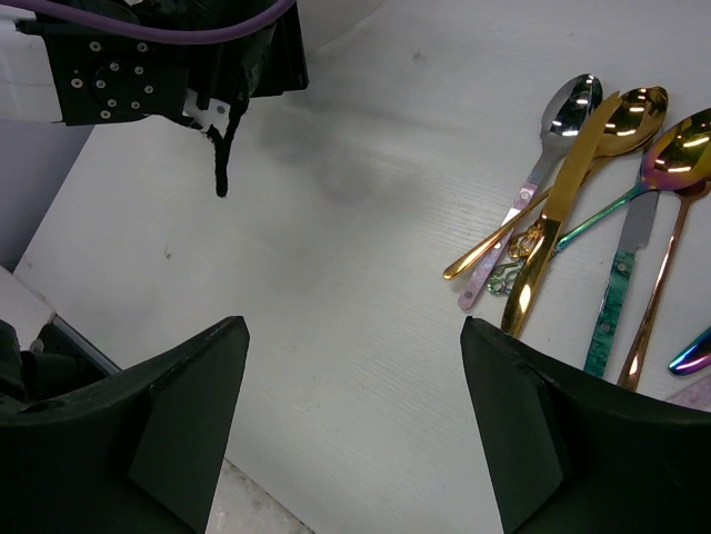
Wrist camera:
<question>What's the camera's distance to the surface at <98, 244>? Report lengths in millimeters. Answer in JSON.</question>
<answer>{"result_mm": 575}</answer>
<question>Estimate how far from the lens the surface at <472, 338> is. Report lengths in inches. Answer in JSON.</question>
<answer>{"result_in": 5.2}</answer>
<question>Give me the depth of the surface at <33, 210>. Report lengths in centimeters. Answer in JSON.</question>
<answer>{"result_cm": 66.6}</answer>
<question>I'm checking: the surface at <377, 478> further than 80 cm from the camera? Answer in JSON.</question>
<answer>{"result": false}</answer>
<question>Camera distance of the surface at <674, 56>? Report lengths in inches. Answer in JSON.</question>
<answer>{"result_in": 13.4}</answer>
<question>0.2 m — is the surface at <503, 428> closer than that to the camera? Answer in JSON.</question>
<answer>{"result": true}</answer>
